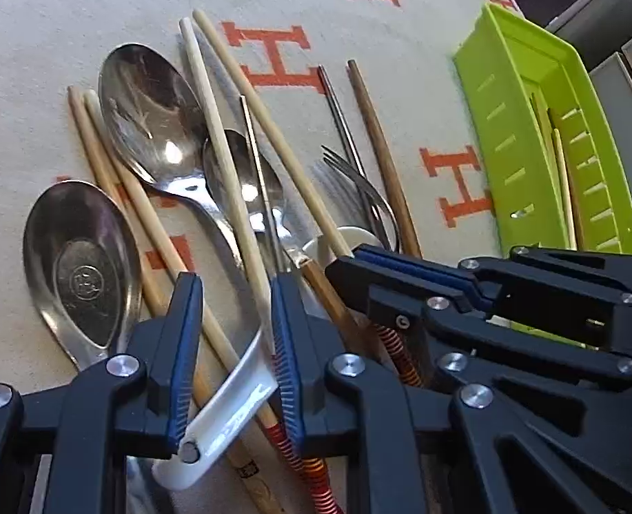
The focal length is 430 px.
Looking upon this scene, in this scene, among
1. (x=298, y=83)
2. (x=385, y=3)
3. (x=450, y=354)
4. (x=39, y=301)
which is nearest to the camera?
(x=450, y=354)

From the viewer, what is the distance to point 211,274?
15.8 cm

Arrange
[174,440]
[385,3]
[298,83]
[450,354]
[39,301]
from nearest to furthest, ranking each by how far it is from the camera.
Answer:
[174,440] < [450,354] < [39,301] < [298,83] < [385,3]

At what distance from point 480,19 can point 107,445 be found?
27.5 cm

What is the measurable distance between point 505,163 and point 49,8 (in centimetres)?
25.6

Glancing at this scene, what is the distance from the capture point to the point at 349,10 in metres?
0.224

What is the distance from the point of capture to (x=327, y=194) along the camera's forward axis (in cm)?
18.8

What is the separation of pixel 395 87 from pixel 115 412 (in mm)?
213

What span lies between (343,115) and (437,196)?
2.56 inches

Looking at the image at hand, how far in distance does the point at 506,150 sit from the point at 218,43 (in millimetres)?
167

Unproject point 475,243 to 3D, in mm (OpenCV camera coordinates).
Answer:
(88, -4, 222)

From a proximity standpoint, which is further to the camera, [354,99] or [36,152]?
[354,99]

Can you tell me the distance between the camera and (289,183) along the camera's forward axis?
7.09 inches

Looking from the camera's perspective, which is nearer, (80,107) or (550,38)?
(80,107)

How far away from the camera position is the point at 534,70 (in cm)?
28.2

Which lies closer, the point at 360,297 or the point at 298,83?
the point at 360,297

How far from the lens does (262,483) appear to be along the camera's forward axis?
145 mm

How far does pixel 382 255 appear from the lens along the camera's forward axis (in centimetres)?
16.0

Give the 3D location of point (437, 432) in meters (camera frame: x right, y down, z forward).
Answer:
(0.025, 0.035, 0.076)

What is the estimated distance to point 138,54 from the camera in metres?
0.142

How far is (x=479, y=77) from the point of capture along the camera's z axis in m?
0.233

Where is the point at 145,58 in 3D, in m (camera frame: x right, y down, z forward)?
(-0.066, -0.077, 0.143)

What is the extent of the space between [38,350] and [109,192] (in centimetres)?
6.6
